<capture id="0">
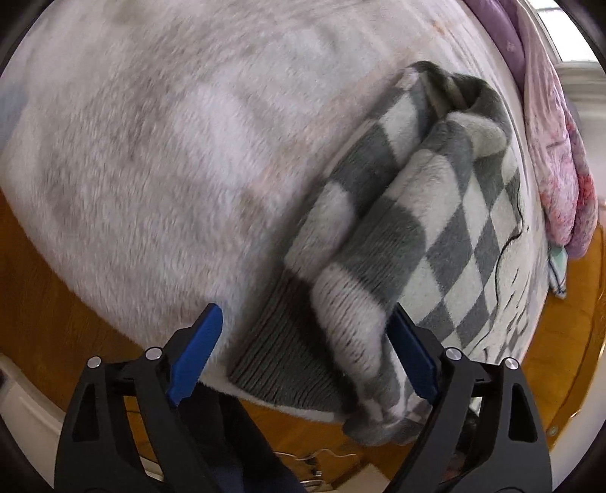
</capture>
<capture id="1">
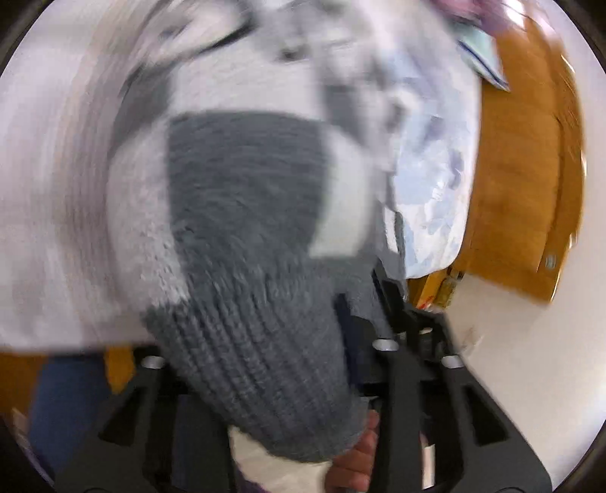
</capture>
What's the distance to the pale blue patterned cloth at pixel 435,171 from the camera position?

about 505 mm

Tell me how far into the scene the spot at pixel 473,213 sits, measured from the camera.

about 774 mm

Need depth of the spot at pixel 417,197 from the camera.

about 480 mm

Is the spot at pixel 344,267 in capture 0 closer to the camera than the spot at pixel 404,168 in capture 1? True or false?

true

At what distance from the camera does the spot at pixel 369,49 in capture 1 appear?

about 254 mm

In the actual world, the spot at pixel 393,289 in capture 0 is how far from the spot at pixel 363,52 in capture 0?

about 176 mm

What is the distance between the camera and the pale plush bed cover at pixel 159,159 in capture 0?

about 97 mm

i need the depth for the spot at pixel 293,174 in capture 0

about 118 mm

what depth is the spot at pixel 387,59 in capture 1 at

about 283 mm

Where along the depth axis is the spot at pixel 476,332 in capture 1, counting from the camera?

about 886 mm

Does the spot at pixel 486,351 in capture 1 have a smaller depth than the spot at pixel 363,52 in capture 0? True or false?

false

